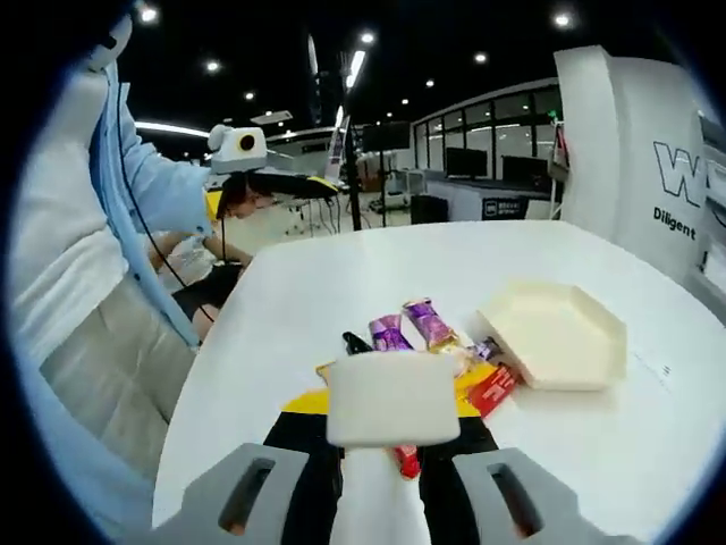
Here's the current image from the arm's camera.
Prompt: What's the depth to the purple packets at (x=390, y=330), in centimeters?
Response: It's 25.9 centimeters away.

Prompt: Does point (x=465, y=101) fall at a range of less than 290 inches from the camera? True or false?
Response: True

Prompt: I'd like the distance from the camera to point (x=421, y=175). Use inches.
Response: It's 177.5 inches away.

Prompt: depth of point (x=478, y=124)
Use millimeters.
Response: Looks like 3566 millimeters.

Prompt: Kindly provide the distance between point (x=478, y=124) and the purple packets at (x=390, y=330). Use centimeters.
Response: About 494.1 centimeters, straight-line.

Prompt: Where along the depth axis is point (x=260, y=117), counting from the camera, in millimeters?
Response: The camera is 3705 millimeters from point (x=260, y=117).

